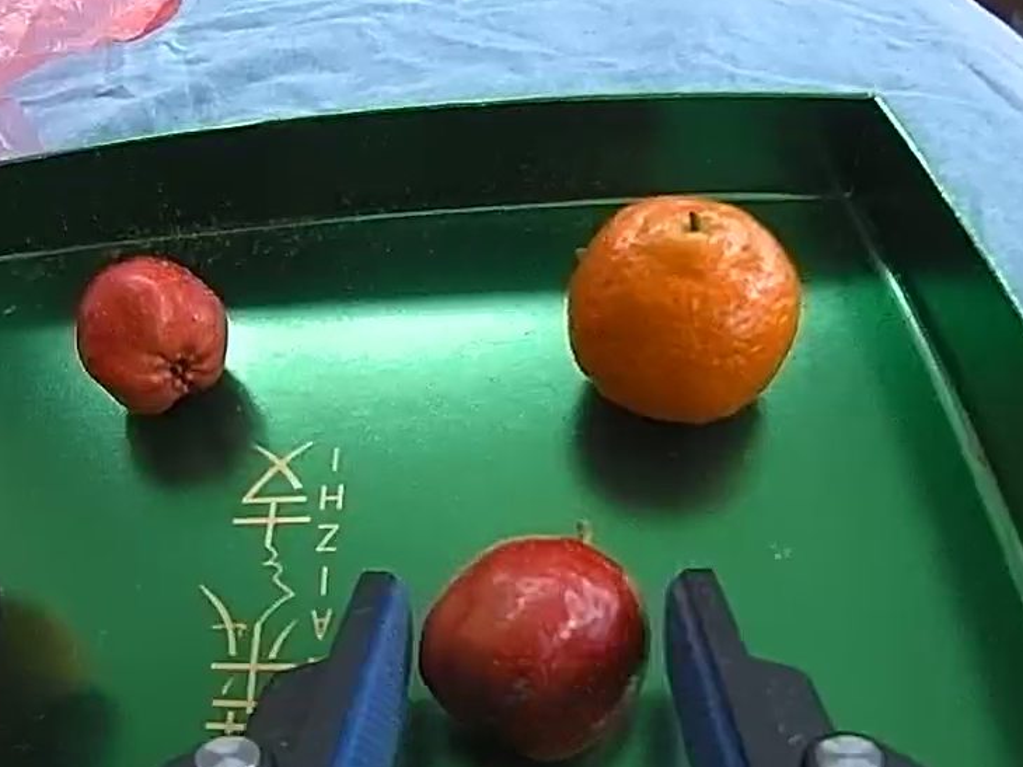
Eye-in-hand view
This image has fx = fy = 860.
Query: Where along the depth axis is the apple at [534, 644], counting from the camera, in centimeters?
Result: ~11.3cm.
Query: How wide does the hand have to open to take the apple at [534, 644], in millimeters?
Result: ~32mm.
